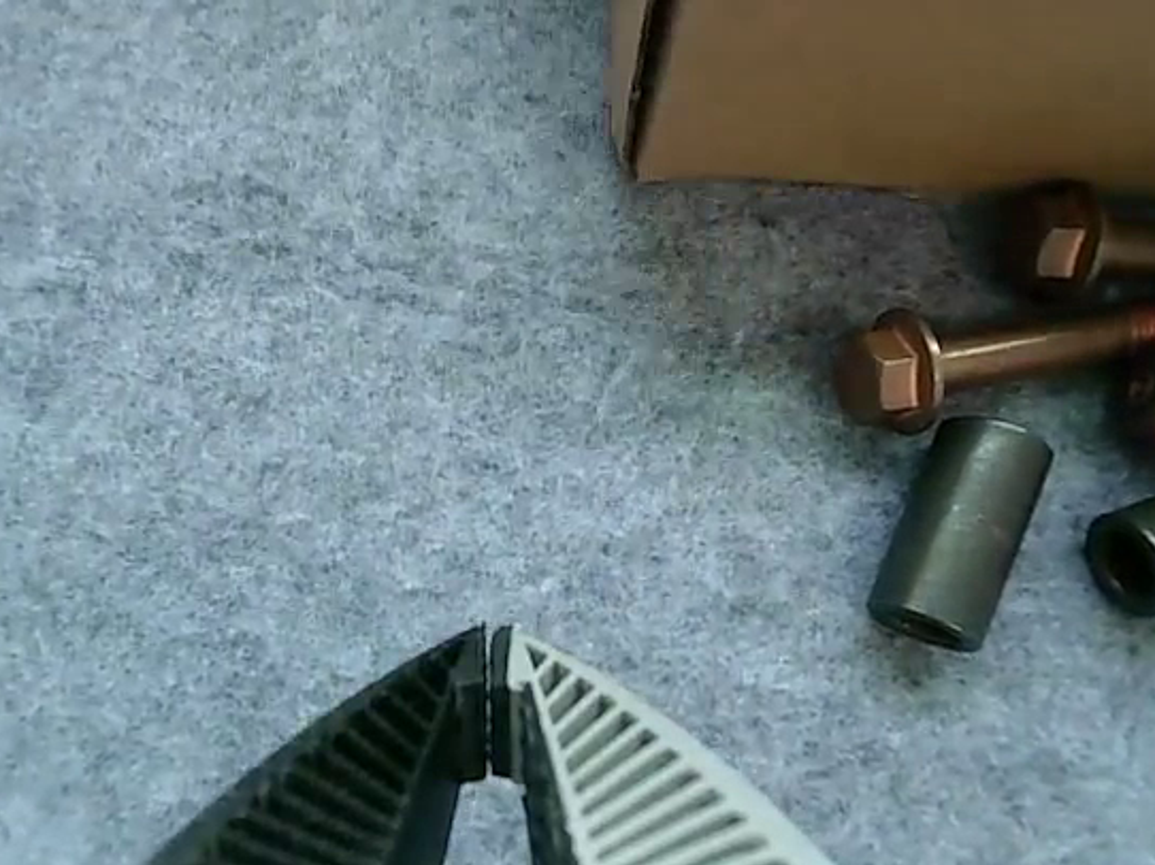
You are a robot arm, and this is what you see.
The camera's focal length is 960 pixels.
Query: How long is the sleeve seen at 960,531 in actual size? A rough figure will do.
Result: 0.03 m
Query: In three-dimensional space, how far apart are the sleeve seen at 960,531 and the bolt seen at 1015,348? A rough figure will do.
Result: 0.03 m
